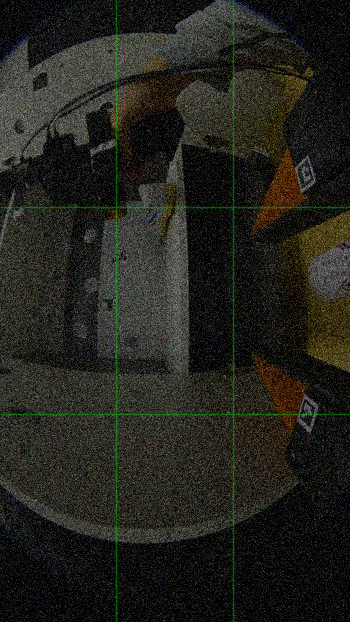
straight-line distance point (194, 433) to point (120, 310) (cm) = 44.6
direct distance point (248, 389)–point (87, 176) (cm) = 59.1
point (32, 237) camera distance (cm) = 41.3
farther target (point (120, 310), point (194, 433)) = point (120, 310)
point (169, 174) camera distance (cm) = 40.5
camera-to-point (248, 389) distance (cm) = 21.9
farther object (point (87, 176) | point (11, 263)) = point (87, 176)
